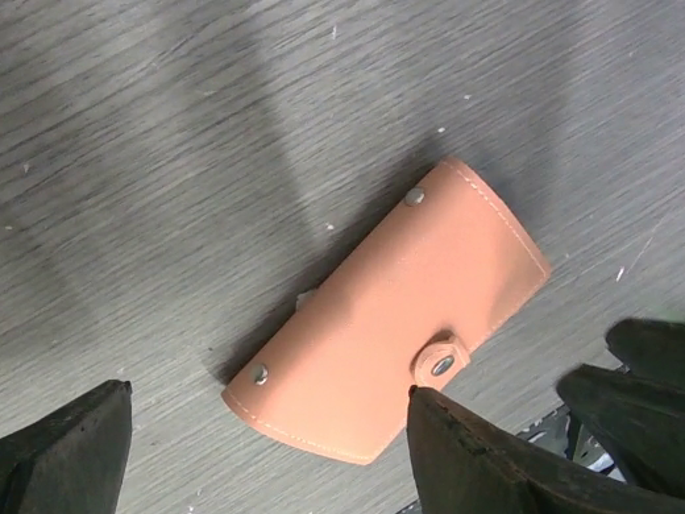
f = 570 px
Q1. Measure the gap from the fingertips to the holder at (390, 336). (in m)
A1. 0.058 m.

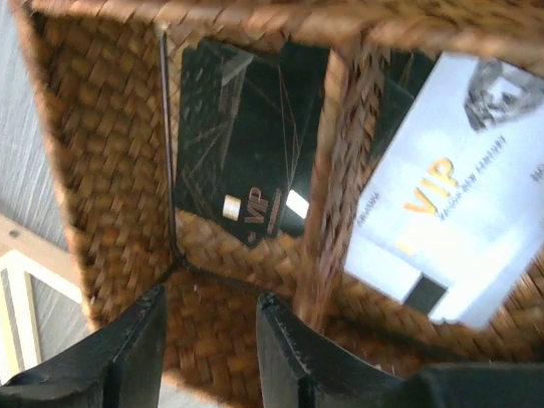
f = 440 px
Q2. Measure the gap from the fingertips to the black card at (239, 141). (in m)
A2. 0.086 m.

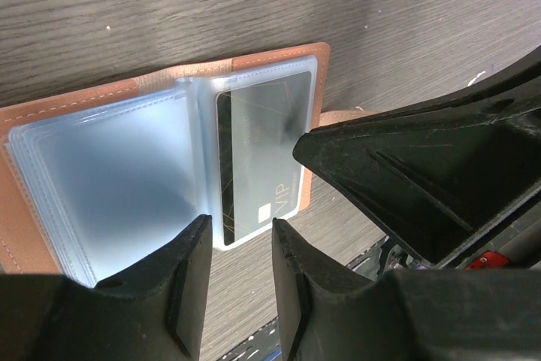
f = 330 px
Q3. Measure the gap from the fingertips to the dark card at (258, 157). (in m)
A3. 0.033 m.

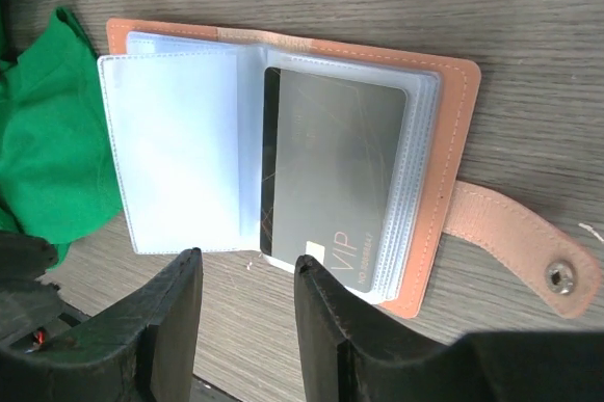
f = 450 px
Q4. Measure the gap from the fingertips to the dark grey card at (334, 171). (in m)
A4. 0.053 m.

